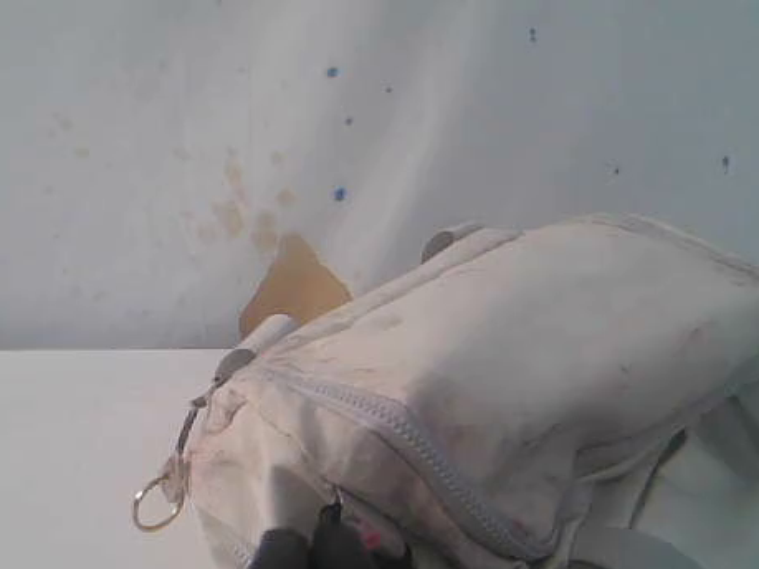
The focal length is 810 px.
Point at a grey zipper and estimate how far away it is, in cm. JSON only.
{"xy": [376, 412], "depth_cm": 31.7}
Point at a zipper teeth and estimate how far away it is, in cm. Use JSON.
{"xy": [508, 545], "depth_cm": 33.8}
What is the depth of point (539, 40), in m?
0.69
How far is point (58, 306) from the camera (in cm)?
79.2
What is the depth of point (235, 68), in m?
0.70
